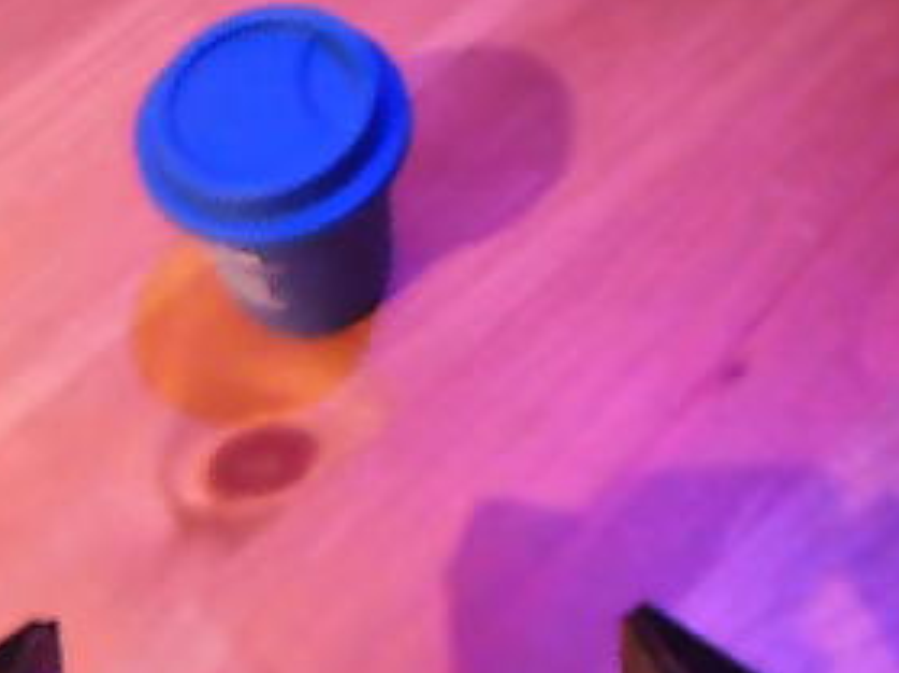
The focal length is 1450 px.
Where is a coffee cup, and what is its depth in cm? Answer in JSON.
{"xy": [278, 117], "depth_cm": 18.1}
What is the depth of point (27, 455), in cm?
22.1
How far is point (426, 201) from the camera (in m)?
0.231
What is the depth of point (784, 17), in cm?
23.6
